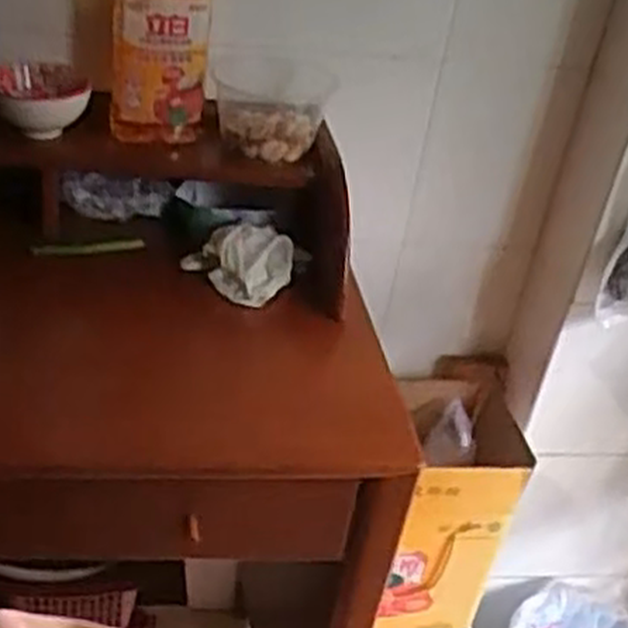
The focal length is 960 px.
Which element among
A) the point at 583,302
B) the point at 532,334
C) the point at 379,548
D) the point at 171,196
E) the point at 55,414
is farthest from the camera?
the point at 532,334

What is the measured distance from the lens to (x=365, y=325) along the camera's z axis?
0.967 metres

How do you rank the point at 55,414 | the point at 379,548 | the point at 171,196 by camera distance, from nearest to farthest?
the point at 379,548, the point at 55,414, the point at 171,196

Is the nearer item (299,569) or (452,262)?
(299,569)

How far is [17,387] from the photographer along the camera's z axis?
1.011 meters

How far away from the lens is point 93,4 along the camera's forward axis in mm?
1024

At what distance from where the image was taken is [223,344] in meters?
1.039

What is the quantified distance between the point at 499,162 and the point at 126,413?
638 millimetres

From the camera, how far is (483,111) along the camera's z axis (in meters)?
1.285

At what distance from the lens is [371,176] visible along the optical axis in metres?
1.285

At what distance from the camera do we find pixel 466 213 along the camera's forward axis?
1.370 m

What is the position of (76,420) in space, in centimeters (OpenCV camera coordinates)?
(-25.2, 11.3, 100.1)

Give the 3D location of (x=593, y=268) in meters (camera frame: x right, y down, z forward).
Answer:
(0.346, -0.056, 1.243)

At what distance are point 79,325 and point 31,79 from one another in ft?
0.943

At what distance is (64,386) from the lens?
40.23 inches

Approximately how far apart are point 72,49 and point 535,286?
0.698m

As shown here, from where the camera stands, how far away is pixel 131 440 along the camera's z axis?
99.4cm

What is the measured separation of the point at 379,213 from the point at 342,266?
1.079ft

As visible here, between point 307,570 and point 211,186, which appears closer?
point 307,570

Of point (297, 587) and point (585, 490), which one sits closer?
point (297, 587)

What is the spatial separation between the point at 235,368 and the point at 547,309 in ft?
1.695

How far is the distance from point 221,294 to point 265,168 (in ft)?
0.494

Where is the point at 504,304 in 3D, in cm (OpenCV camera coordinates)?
(27.2, -1.2, 141.6)
